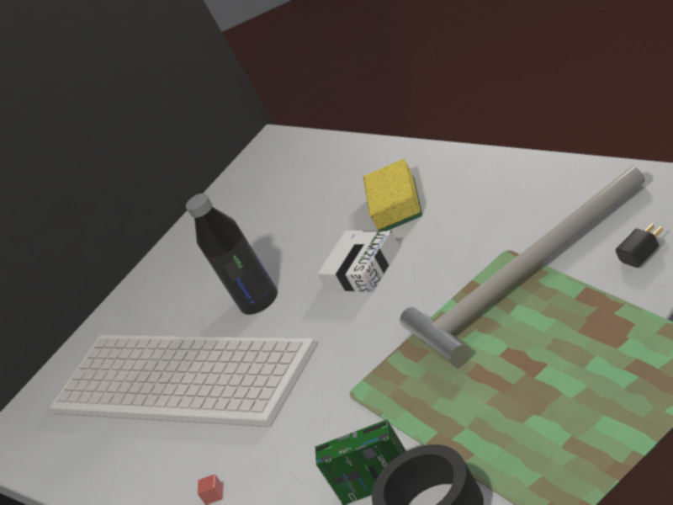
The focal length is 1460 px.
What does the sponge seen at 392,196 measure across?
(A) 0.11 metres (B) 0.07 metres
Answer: (B) 0.07 metres
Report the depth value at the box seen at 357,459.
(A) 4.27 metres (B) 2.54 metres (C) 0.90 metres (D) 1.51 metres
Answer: (D) 1.51 metres
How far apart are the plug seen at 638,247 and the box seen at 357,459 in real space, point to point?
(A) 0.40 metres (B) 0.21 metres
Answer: (A) 0.40 metres
